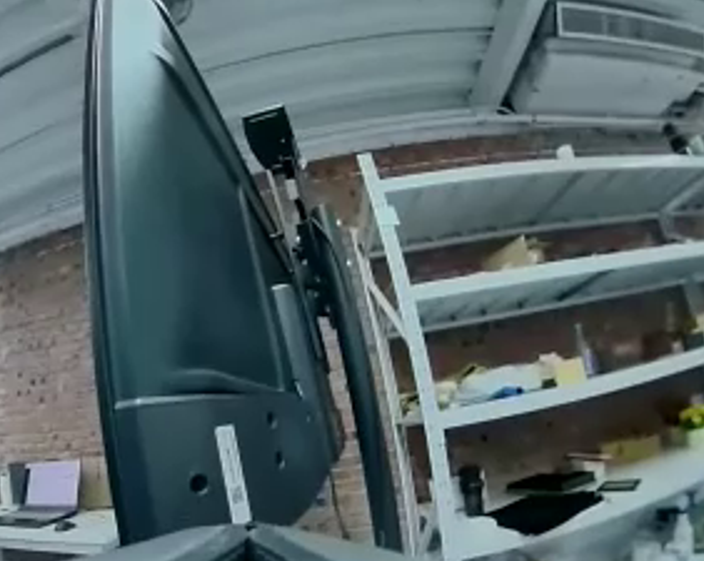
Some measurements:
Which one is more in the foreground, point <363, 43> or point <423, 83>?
point <363, 43>

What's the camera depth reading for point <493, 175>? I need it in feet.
4.9 feet

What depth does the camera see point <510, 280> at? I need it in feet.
4.4 feet

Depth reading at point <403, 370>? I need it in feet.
5.9 feet

